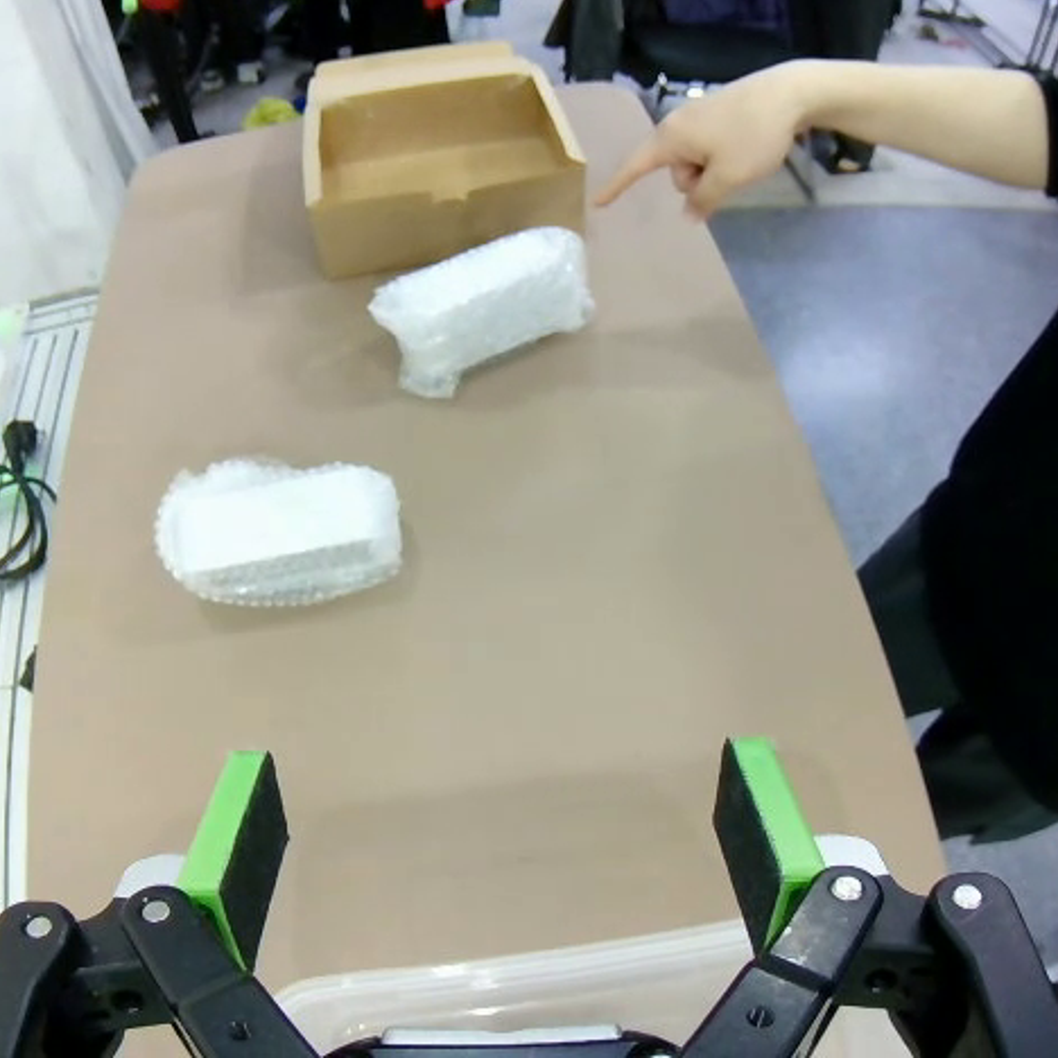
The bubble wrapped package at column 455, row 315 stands 83 millimeters high.
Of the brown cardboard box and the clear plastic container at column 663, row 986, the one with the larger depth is the brown cardboard box.
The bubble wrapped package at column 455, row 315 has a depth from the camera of 593 millimeters.
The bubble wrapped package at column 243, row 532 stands 86 millimeters high.
